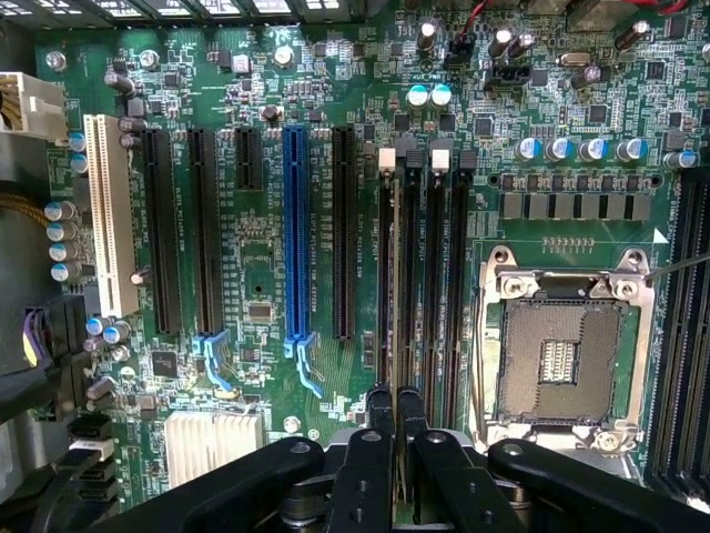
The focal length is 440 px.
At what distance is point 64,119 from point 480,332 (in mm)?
200

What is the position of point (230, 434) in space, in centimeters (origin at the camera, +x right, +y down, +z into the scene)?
(-5.8, 7.6, 20.2)

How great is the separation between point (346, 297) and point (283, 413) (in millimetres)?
66

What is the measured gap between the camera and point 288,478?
0.308ft

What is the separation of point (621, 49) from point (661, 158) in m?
0.047

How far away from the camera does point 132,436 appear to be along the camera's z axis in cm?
21.6

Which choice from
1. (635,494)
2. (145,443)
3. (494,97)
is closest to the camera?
(635,494)

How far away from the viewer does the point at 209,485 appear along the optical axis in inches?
3.34

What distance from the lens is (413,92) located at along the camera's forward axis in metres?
0.173

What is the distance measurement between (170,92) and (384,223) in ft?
0.355

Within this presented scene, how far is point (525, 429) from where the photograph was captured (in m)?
0.198

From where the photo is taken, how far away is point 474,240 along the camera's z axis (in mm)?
188

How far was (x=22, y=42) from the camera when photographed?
0.606 feet

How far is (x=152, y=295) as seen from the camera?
0.196 metres

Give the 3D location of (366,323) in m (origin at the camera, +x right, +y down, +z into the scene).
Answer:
(0.006, 0.024, 0.197)

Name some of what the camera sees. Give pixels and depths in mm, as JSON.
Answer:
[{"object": "open processor socket", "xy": [560, 356], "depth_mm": 192}]

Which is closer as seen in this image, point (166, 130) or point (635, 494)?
point (635, 494)

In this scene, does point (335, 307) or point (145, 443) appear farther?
point (145, 443)
